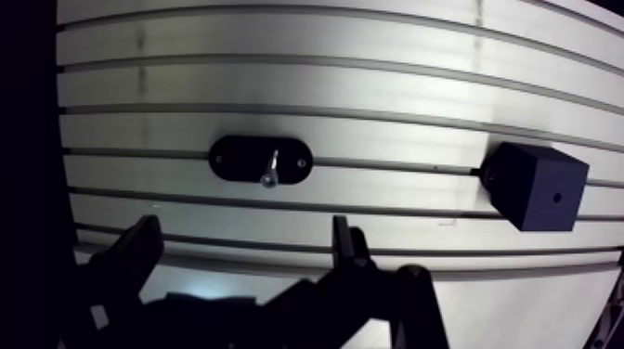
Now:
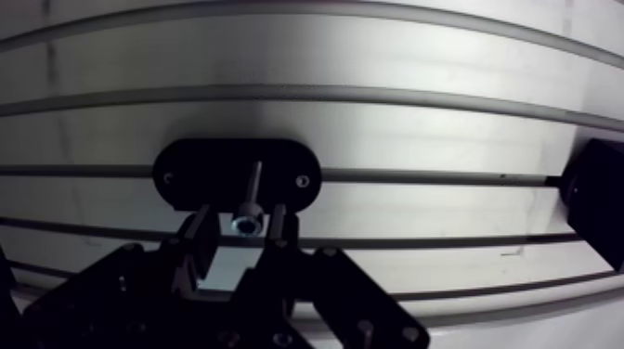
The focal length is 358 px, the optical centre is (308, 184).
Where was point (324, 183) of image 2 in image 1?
[314, 166]
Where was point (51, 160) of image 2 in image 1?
[133, 145]
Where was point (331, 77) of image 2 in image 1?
[320, 102]
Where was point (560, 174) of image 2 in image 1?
[478, 166]
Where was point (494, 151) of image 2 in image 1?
[425, 149]
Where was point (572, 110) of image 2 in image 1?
[485, 122]
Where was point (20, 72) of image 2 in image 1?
[116, 84]
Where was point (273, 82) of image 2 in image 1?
[287, 104]
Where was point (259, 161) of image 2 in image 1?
[276, 150]
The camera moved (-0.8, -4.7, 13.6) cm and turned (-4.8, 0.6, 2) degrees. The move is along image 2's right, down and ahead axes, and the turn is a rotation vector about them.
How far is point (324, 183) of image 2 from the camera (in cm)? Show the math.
In image 1: (314, 166)
Lens distortion: small
Without the rotation = (314, 166) rotated by (4.8, -0.6, -2) degrees = (309, 136)
Parallax in y = 136 − 183 = -47 px
Pixels from centre = 136 − 184 = -48 px
Depth = (focal length × move down − pixels from centre × move ahead) ÷ parallax = (358 × (-4.7) − (-48) × 13.6) ÷ (-47) = (-1682.6 − (-652.8)) ÷ (-47) = -1029.8 ÷ (-47) = 21.9 cm
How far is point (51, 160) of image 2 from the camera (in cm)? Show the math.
In image 1: (133, 145)
Lens distortion: too large to triangulate
Estimated depth ≈ 21.2 cm
